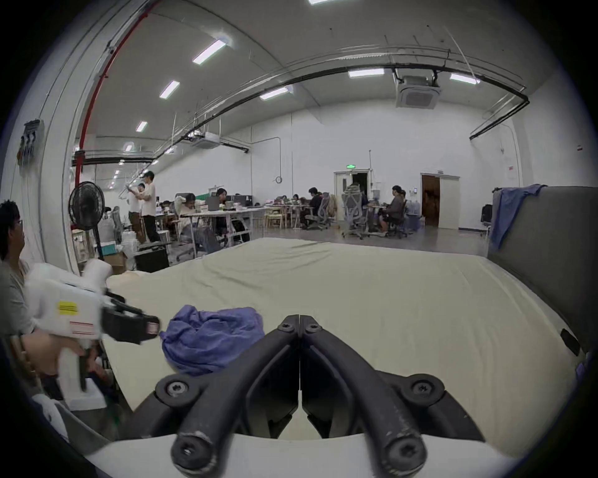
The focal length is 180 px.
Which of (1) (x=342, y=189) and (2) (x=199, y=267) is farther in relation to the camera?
(1) (x=342, y=189)

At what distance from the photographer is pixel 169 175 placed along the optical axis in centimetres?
874.7

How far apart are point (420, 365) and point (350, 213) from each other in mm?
3761

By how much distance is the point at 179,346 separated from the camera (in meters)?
0.294

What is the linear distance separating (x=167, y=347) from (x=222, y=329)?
0.481 feet

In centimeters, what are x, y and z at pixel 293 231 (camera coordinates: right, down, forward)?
(-14.2, -21.0, 495.5)

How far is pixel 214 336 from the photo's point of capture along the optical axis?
0.329m

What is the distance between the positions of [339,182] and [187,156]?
9.013 meters

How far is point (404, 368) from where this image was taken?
0.265 m

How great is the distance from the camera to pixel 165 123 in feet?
17.035

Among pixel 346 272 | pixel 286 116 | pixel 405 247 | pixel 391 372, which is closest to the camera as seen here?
pixel 391 372

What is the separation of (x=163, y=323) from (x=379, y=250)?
49.52 inches

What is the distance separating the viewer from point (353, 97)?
17.848 ft

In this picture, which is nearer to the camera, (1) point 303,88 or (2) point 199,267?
(2) point 199,267

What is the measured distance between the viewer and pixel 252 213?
6.728ft

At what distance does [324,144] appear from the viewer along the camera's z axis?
6771 millimetres

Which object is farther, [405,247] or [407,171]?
[407,171]

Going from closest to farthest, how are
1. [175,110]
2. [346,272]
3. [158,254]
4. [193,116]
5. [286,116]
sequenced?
[346,272], [158,254], [175,110], [193,116], [286,116]

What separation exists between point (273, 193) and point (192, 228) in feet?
21.045

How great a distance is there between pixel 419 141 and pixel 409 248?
500.1cm

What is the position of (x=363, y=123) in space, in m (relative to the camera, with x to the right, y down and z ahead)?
(2.602, -4.648, 5.845)

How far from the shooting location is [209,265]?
0.901 metres

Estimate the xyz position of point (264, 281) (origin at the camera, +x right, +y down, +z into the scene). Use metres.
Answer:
(-0.145, 0.181, 0.734)
